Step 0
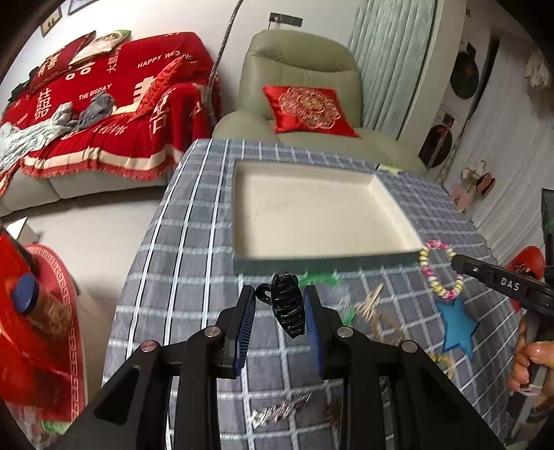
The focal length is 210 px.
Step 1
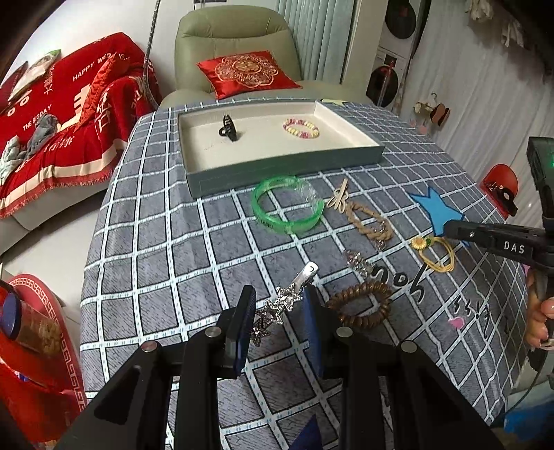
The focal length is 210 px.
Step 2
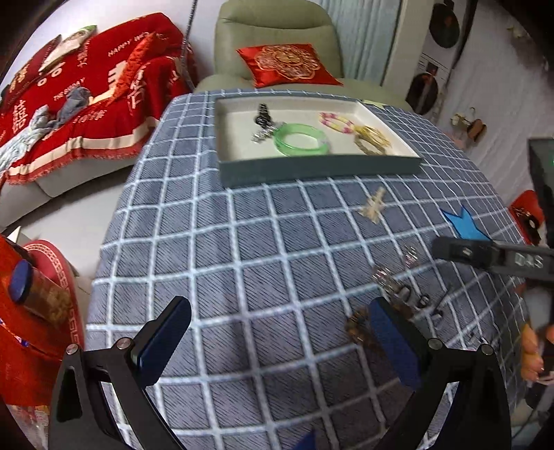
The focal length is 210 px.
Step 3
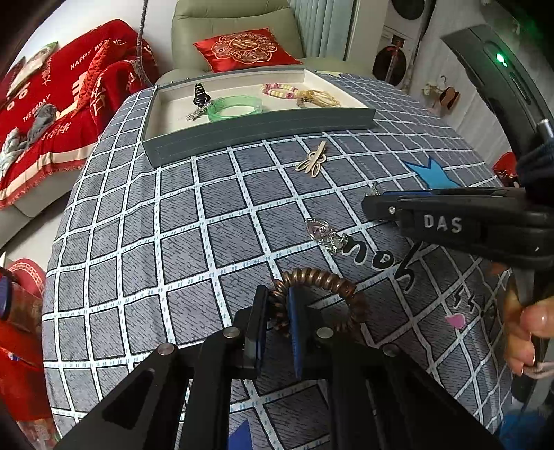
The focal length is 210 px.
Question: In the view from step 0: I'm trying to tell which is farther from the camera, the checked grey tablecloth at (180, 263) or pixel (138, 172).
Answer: pixel (138, 172)

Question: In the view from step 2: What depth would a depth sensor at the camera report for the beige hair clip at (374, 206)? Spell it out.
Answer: nine inches

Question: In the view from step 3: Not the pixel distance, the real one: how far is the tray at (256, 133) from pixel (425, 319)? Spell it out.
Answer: nine inches

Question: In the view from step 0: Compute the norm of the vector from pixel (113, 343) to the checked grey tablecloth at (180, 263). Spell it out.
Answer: five inches

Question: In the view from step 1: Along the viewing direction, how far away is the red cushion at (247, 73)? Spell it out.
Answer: thirty-one inches

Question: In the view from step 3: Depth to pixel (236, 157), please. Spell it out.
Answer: eight inches

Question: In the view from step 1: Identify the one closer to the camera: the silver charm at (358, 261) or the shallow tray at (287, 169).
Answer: the silver charm

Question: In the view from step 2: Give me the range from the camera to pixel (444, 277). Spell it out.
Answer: seven inches

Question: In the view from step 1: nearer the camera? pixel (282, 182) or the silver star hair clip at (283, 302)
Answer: the silver star hair clip at (283, 302)

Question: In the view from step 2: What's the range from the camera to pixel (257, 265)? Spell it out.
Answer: seven inches

